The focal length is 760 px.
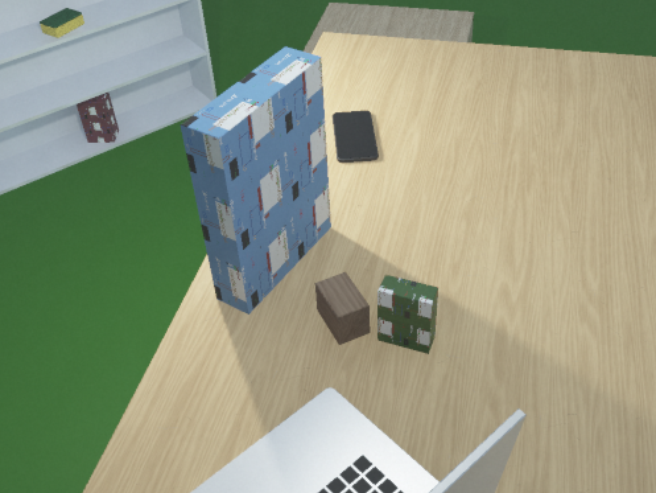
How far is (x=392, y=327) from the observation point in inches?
36.84

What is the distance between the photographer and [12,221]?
7.312 feet

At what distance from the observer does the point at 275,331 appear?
0.984 m

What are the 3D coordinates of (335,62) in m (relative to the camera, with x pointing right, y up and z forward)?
(0.015, 0.359, 1.479)

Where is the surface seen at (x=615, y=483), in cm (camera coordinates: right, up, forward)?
(30.3, -24.9, 80.9)

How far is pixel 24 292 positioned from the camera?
201.1cm

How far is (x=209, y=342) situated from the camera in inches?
38.36

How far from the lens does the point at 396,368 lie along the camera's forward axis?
932 mm

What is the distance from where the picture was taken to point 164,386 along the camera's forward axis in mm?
928

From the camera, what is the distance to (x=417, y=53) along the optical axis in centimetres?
149.1

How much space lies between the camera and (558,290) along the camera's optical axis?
1013mm

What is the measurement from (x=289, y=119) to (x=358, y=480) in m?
0.424

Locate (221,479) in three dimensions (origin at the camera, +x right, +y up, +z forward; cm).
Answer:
(-11.5, -24.8, 82.0)
